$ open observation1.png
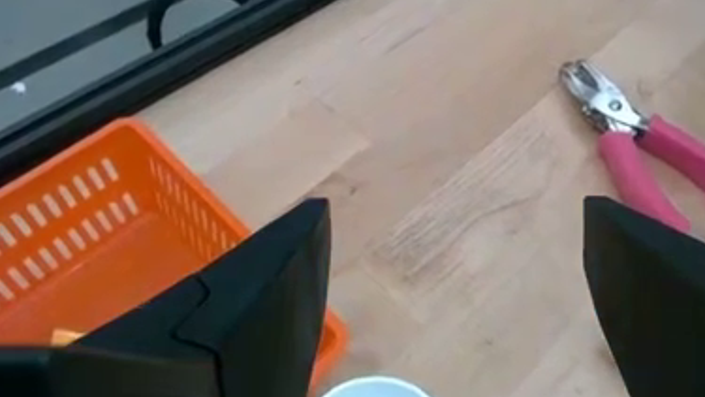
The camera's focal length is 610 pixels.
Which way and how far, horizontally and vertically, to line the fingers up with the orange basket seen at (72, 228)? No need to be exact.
Correction is 16 cm left and 9 cm down.
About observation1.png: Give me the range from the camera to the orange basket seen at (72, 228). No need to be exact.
28 cm or so.
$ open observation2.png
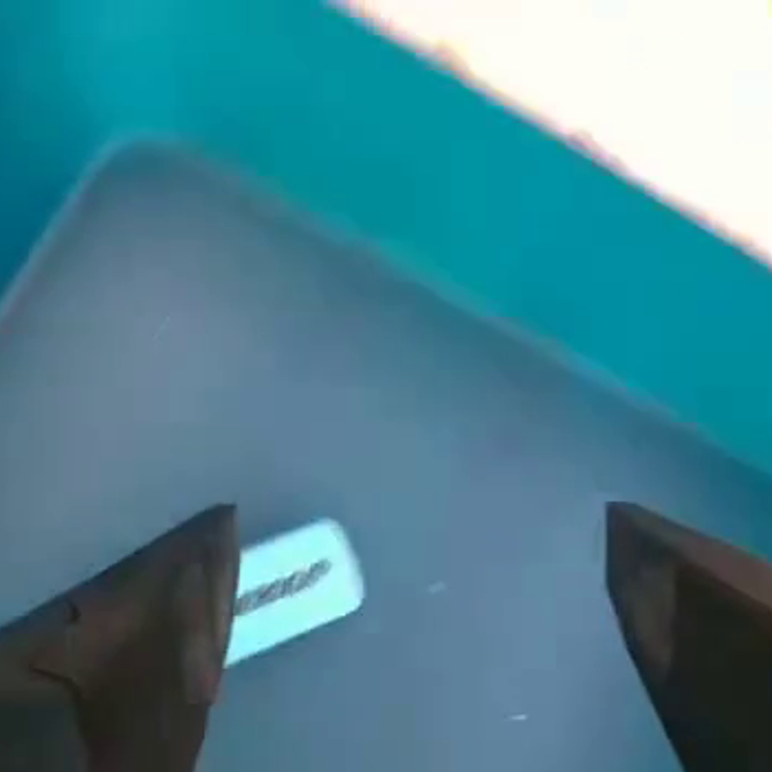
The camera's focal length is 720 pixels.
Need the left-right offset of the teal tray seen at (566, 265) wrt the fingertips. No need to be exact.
Best guess: 4 cm right.
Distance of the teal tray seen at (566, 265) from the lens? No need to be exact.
Around 17 cm.
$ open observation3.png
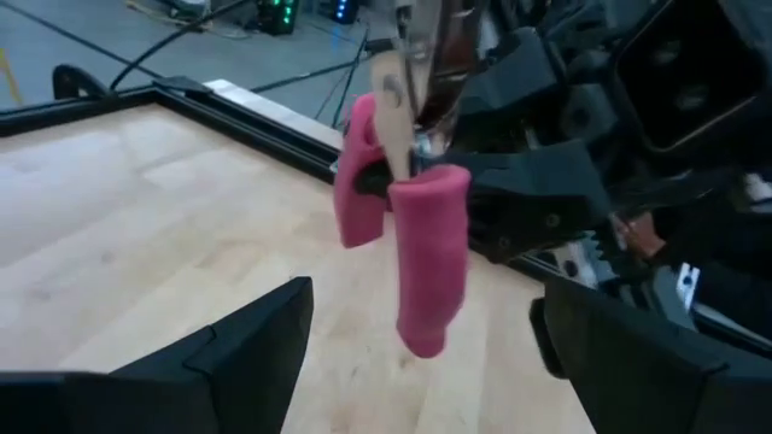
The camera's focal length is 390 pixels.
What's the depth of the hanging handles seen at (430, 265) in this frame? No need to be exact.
11 cm from the camera.
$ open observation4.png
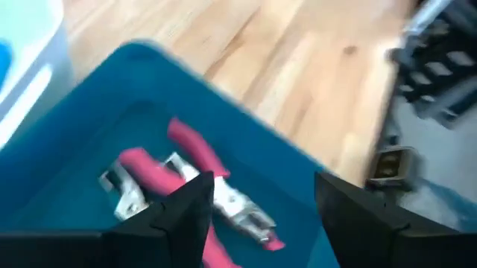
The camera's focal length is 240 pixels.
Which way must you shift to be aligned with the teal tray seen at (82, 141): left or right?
That's left.
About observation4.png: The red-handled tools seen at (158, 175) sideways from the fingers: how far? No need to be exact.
8 cm left to line up with the red-handled tools seen at (158, 175).
